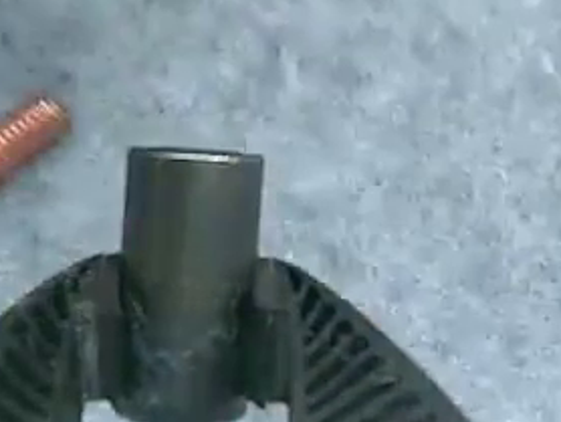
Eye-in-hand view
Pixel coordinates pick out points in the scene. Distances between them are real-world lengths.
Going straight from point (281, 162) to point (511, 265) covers 46 millimetres.
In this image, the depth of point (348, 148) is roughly 169 millimetres.
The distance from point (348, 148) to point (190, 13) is 38 millimetres.
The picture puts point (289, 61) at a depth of 167 millimetres.
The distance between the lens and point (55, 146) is 167 millimetres.
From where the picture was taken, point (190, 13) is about 165 millimetres away.
